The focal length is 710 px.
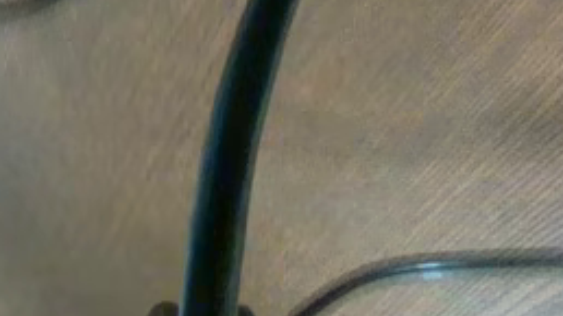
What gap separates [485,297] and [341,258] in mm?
61

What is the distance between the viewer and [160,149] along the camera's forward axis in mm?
341

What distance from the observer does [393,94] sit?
281mm

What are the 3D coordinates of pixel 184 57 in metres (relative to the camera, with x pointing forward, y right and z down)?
(0.312, -0.044, -0.045)

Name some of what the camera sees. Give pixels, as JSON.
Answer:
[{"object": "separate black cable", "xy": [258, 66]}]

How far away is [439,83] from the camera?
0.892 ft

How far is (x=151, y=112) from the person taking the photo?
0.33m

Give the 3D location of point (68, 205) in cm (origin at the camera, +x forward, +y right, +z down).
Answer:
(38.5, -11.7, 2.6)

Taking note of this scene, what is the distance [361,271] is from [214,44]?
11.9 centimetres

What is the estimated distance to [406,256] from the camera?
31.1 centimetres

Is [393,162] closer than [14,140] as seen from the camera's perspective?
Yes

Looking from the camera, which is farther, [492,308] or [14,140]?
[14,140]

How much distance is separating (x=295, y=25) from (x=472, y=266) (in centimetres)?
12.1

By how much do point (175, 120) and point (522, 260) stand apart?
158 millimetres

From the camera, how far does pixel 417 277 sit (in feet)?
1.03

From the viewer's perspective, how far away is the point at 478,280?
0.30 m

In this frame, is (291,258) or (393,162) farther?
(291,258)

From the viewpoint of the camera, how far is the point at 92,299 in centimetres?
41.0
